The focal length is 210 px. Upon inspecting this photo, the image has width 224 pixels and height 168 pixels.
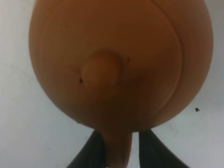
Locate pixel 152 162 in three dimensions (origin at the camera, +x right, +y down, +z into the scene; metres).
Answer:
(0.016, 0.030, 0.083)

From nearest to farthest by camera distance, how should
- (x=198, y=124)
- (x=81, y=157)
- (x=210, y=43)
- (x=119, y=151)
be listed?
1. (x=81, y=157)
2. (x=119, y=151)
3. (x=210, y=43)
4. (x=198, y=124)

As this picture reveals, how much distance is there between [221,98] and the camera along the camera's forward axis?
0.483 ft

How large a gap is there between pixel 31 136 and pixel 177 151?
12.2cm

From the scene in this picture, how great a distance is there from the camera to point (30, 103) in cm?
16.9

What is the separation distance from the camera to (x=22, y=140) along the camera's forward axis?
18.5 centimetres

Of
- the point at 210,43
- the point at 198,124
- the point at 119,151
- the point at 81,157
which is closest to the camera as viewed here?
the point at 81,157

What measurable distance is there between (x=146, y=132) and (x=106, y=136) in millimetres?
21

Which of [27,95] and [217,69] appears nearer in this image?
[217,69]

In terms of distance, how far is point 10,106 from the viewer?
172mm

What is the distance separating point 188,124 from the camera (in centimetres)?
15.9

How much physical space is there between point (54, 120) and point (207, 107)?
0.384ft

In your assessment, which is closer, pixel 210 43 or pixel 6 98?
pixel 210 43

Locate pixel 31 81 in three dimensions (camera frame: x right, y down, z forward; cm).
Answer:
(-6.1, -0.3, 16.1)

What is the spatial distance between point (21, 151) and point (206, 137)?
6.15 inches

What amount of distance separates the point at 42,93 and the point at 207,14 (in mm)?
126

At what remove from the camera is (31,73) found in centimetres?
15.8

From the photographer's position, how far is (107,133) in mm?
110

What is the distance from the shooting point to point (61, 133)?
6.93 inches

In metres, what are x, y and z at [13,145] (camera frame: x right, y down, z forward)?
(-0.086, 0.053, 0.188)

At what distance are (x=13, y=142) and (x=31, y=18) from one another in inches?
4.31

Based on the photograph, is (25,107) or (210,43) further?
(25,107)

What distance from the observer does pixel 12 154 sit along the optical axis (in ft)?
0.633
